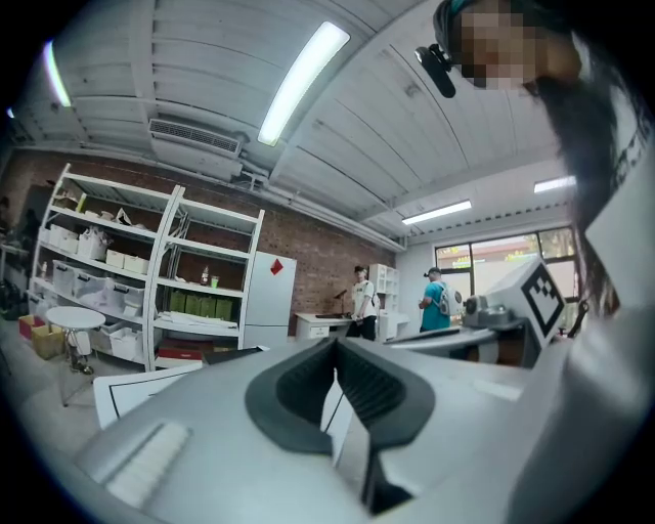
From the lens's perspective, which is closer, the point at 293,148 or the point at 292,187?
the point at 293,148

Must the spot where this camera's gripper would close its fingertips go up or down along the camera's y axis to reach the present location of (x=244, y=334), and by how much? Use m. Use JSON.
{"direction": "down", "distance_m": 0.760}

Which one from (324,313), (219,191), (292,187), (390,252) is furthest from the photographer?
(390,252)

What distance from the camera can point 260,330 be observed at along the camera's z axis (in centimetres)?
162.5

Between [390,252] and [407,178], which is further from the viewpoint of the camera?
[390,252]

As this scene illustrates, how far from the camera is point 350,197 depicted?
2.793 m

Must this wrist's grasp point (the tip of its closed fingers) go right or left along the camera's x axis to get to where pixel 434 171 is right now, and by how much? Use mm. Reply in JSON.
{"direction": "right", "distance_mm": 1513}

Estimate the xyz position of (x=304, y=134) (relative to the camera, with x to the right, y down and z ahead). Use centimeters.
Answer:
(-30.9, -142.9, 142.3)

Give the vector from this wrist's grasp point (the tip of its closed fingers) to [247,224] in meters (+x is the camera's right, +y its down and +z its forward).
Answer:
(-1.096, -0.533, 1.691)

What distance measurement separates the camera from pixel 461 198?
227.7 cm

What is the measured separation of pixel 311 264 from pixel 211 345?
79.72 inches

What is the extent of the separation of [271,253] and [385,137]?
2.313m

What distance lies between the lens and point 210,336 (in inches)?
64.34

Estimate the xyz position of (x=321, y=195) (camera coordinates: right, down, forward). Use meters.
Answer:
(-0.198, -1.275, 2.828)

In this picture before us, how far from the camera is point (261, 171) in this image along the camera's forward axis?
6.443 ft

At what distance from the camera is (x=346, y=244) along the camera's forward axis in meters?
3.414

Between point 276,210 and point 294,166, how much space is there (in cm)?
80.8

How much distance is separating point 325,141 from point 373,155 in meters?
0.648

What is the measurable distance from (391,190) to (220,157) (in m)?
2.659

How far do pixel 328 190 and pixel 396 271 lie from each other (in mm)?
2813

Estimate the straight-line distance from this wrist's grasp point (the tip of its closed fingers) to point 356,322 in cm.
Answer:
239.8

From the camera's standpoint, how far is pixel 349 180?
225.4cm

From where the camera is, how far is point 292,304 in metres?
2.536

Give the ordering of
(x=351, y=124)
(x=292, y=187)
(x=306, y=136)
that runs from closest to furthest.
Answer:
(x=351, y=124), (x=306, y=136), (x=292, y=187)

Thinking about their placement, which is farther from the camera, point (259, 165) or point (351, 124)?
point (259, 165)

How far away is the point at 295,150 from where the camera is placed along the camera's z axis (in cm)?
181.3

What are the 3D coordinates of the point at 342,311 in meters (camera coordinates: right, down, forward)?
(0.207, 1.011, 3.041)
